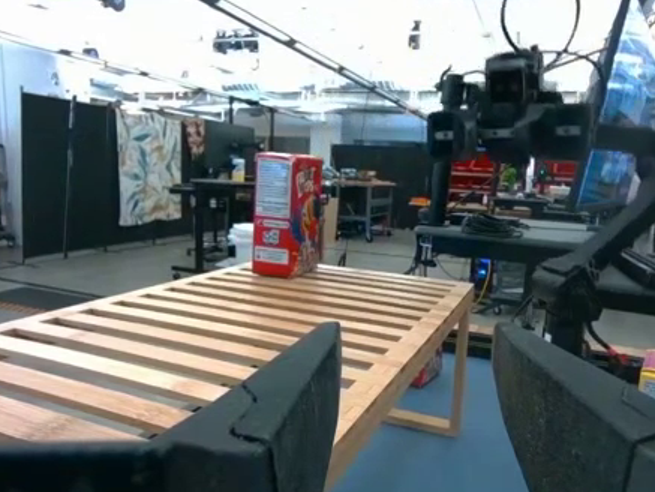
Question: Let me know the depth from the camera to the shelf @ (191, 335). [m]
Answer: About 0.31m.

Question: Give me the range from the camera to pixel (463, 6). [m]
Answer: About 4.20m.

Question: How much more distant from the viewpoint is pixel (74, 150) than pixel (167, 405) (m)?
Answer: About 4.29m.

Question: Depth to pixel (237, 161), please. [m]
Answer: About 4.39m.

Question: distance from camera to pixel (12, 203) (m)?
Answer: About 4.31m.

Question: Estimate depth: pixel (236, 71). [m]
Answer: About 4.76m.

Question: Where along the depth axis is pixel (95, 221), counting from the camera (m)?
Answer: About 4.71m.

